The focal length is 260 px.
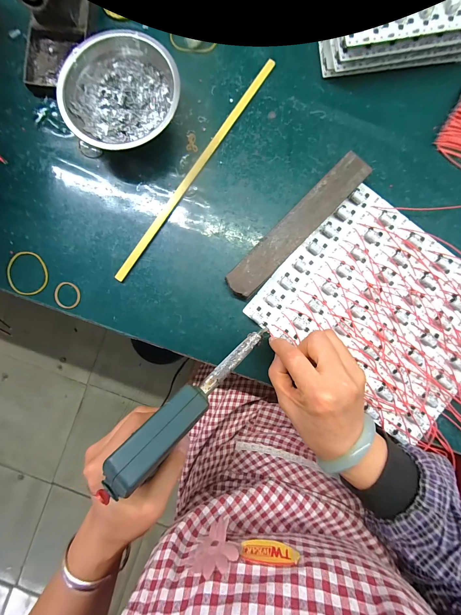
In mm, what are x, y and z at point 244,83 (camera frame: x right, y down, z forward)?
(16, -270, 310)

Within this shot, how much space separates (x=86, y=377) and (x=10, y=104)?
0.938m

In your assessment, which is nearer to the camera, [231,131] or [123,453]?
[123,453]

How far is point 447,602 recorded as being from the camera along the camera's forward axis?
0.757 feet

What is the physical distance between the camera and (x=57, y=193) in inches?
12.11

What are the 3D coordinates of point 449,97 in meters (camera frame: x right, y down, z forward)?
(0.256, -0.247, 0.302)

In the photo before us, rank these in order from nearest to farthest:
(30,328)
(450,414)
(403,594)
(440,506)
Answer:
(403,594) → (440,506) → (450,414) → (30,328)

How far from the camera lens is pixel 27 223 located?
0.995ft

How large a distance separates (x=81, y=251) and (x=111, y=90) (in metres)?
0.193

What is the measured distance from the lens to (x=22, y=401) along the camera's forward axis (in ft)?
3.355

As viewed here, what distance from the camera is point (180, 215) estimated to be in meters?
0.302

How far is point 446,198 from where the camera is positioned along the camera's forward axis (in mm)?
301

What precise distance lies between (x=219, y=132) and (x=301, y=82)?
11.6cm

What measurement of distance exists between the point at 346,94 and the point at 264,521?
474 mm

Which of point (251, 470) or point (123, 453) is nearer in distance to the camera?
point (123, 453)

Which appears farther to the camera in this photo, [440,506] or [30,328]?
[30,328]

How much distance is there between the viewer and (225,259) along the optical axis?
0.978ft

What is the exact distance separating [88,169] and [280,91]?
0.249 meters

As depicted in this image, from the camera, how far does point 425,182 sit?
0.304 meters

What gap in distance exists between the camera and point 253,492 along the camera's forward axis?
0.809 ft

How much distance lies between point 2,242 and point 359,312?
418mm

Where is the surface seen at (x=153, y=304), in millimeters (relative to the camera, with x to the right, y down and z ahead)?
(-89, -4, 296)

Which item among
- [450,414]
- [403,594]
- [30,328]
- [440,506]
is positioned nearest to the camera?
[403,594]
